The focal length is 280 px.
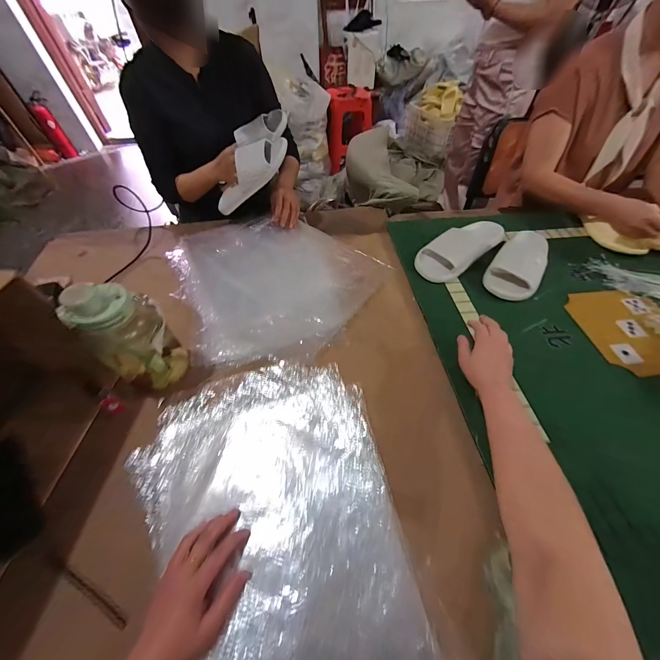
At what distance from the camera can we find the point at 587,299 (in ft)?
2.08

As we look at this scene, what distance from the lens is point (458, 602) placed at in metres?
0.34

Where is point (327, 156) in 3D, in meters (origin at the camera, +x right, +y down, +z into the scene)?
(-0.022, -1.351, 2.170)

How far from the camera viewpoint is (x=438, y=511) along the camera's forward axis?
404 mm

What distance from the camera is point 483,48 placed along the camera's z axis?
3.924 feet

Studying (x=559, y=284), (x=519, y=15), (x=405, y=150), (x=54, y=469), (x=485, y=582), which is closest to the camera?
(x=485, y=582)

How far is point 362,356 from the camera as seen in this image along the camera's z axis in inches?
21.96

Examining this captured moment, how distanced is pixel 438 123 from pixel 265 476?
2.69 m

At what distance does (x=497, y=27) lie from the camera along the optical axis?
44.77 inches

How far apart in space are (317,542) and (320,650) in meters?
0.10

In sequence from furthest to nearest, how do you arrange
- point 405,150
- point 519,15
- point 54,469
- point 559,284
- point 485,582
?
point 405,150
point 519,15
point 559,284
point 54,469
point 485,582

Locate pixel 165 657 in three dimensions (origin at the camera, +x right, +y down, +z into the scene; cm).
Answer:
(-16.8, 33.4, 28.5)

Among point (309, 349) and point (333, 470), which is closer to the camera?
point (333, 470)

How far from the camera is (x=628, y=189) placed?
0.94 metres

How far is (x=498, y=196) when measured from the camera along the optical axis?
1.10 meters

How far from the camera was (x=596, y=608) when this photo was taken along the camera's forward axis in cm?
21.7

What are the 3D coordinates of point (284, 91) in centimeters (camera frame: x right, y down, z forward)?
(-29.0, -153.1, 178.8)

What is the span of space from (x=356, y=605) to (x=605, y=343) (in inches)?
25.95

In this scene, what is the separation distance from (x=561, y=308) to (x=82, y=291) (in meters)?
0.88

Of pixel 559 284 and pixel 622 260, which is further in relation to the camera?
pixel 622 260

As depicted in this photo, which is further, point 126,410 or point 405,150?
point 405,150

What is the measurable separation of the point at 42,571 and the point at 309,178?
7.789 feet

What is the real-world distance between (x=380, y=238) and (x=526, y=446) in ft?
2.01
